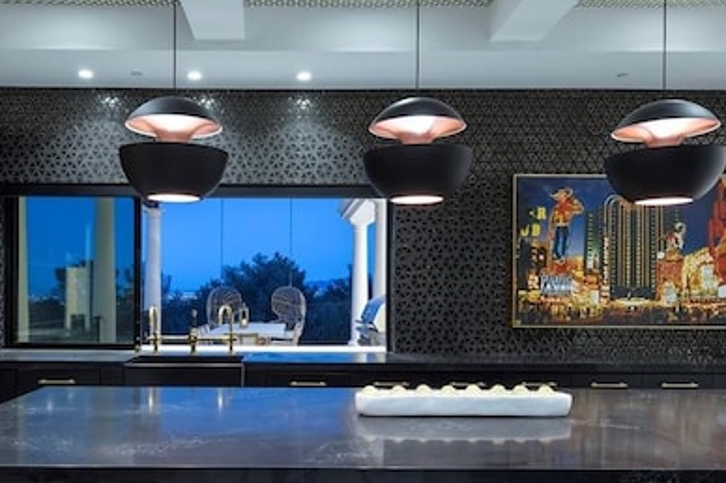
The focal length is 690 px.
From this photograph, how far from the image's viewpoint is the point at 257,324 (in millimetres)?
7043

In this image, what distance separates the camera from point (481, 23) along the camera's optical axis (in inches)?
177

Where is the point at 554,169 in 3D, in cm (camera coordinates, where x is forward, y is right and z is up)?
(538, 141, 52)

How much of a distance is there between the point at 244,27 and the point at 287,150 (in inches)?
47.5

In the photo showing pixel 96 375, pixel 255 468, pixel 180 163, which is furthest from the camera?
pixel 96 375

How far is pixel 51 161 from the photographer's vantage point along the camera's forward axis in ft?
16.5

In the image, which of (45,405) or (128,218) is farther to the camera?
(128,218)

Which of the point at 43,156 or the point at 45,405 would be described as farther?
the point at 43,156

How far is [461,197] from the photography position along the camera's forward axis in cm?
532

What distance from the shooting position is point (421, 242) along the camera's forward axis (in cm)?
526

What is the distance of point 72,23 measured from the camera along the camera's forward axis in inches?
168

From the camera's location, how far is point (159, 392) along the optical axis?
3032mm

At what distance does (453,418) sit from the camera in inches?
99.6

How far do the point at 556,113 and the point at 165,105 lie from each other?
3782 millimetres

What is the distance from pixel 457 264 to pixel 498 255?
0.32m

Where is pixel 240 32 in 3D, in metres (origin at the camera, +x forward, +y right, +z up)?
(4.18, -0.74, 1.24)

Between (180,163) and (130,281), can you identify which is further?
(130,281)

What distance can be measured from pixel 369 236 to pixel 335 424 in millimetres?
7004

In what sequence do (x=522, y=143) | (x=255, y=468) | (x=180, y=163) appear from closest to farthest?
(x=255, y=468)
(x=180, y=163)
(x=522, y=143)

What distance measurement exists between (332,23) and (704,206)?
309 centimetres

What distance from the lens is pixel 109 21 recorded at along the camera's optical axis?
4301 millimetres

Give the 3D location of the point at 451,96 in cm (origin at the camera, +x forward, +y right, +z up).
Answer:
(533, 64, 106)

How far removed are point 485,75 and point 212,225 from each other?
467 cm
